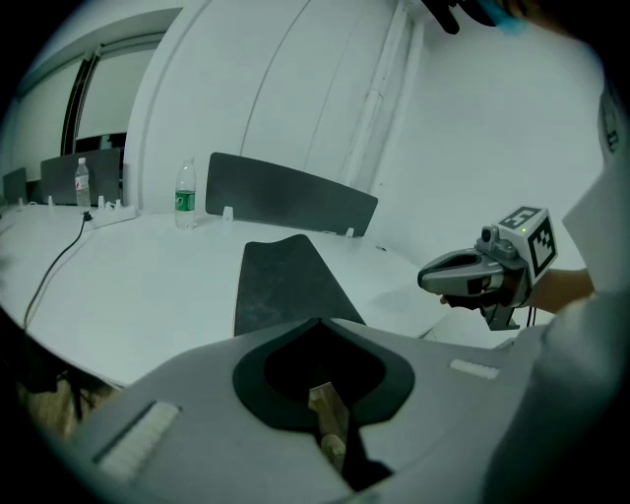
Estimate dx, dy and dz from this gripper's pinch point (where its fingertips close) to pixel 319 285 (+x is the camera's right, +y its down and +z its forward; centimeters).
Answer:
(-0.2, 1.9, 17.8)

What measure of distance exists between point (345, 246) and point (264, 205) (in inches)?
15.34

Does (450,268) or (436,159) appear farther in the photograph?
(436,159)

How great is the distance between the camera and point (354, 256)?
1.951 feet

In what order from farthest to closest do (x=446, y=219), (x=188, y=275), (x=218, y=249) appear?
1. (x=446, y=219)
2. (x=218, y=249)
3. (x=188, y=275)

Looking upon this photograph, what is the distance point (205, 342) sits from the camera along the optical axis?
0.156m

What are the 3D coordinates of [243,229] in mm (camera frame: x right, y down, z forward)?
(-266, -72, 508)

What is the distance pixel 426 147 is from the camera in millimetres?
677

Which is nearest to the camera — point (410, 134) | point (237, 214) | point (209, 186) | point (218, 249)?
point (218, 249)

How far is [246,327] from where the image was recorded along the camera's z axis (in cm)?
19.8

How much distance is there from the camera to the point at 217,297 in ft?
0.748

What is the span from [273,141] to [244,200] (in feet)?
0.978

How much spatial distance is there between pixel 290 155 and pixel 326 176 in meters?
0.209

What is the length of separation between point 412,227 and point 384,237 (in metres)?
0.212

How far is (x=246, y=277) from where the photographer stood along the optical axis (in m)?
0.297

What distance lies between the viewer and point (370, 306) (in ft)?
1.107

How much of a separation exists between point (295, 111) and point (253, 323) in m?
0.791

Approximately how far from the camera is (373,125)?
596 mm

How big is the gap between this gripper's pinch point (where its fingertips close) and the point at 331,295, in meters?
0.162

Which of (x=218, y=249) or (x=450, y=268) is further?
(x=218, y=249)

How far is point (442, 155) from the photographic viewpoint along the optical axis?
1.986 ft

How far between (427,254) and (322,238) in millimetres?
602

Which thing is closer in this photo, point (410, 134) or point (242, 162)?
point (242, 162)

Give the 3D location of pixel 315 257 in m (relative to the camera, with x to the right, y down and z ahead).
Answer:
(-0.002, 0.020, 0.372)

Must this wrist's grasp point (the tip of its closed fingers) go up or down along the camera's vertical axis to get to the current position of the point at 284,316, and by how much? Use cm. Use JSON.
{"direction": "down", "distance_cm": 5.8}

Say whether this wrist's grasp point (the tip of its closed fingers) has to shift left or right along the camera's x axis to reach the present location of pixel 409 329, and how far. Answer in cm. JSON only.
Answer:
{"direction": "right", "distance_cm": 21.1}

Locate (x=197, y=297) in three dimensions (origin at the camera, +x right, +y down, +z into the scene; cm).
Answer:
(-20.6, 8.4, 21.0)
